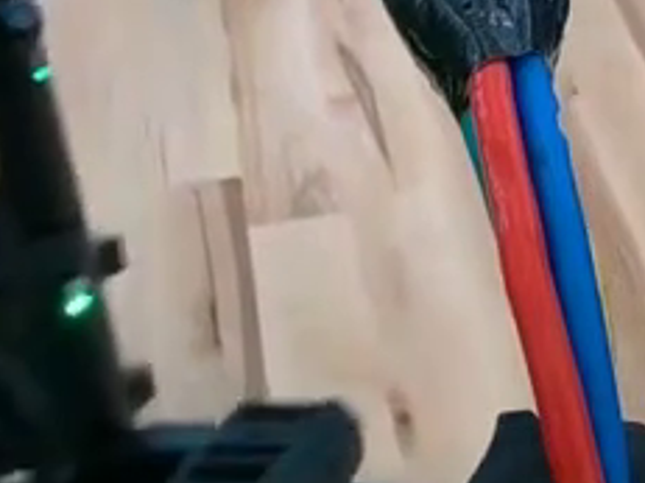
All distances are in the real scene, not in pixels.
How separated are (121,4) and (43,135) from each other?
1.020 ft

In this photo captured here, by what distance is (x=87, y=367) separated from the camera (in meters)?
0.249

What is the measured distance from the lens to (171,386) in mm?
375

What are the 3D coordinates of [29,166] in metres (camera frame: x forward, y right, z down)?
(0.237, -0.068, -0.017)

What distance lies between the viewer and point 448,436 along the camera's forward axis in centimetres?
35.0

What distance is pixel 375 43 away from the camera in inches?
19.90

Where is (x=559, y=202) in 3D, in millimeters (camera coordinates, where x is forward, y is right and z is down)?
(86, 23, -4)

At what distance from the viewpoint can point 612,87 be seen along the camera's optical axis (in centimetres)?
47.3

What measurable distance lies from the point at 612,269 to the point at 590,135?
86 mm

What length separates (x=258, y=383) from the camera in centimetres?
37.3

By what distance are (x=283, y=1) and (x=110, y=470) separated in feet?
1.125

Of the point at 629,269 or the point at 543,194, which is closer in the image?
the point at 543,194

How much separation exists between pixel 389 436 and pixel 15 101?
0.188 meters

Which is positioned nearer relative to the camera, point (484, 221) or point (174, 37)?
point (484, 221)

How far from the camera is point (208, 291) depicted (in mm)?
405

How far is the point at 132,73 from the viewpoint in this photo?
497 mm

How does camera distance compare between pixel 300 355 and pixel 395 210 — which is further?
pixel 395 210

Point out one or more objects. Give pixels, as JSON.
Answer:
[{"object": "cables", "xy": [548, 224]}]
